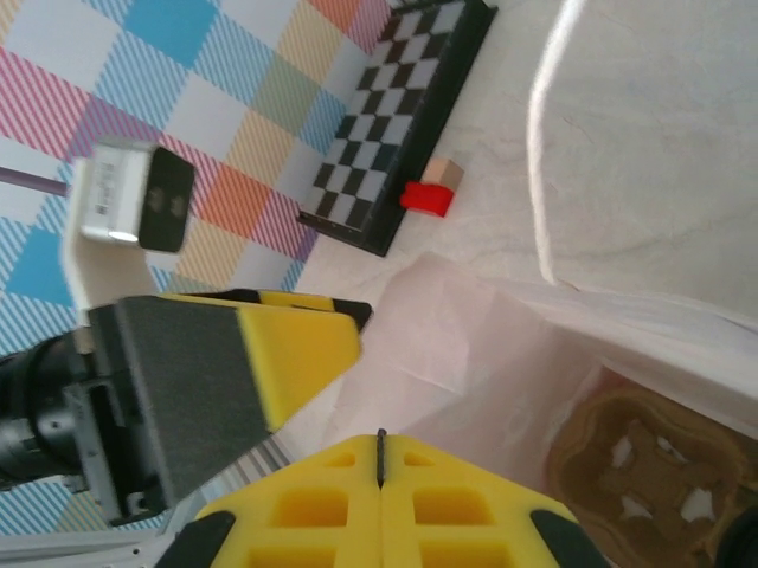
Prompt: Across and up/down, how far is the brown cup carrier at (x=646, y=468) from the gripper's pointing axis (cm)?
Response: Right 19.3cm, down 19.1cm

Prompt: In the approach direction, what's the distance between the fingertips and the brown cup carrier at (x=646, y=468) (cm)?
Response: 17.2cm

